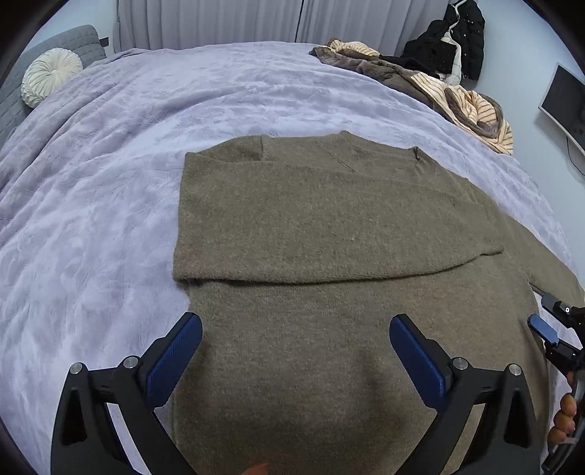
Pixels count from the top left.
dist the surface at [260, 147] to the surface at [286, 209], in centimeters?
The vector from the surface at [260, 147] to the surface at [286, 209] has a length of 9.9 centimeters.
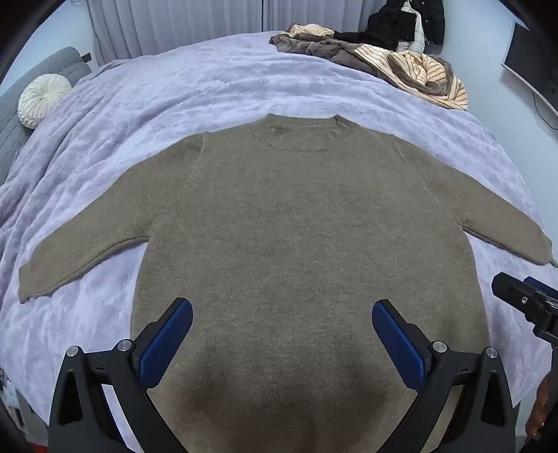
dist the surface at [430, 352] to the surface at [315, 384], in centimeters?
The vector from the surface at [430, 352] to the surface at [315, 384] has a length of 12.5 centimeters.
